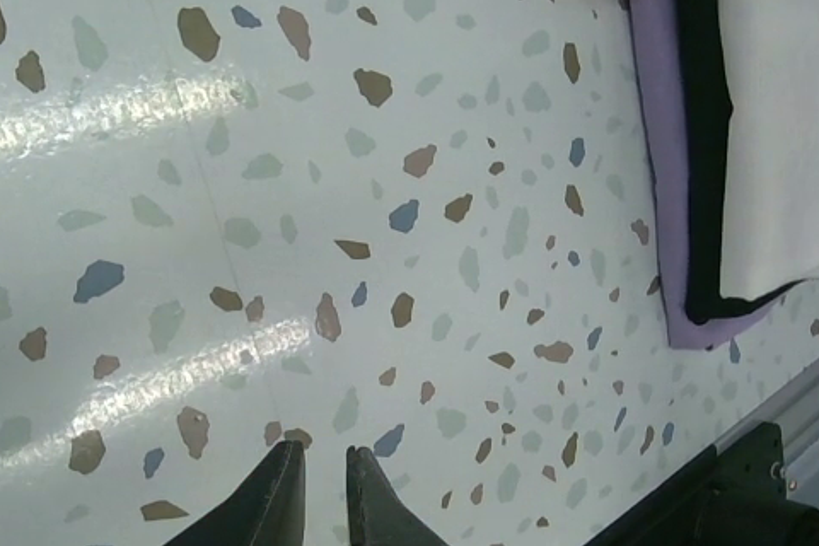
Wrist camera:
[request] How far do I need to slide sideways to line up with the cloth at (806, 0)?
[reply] Close to 236 millimeters to the right.
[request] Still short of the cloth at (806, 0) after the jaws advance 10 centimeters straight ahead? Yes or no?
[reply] Yes.
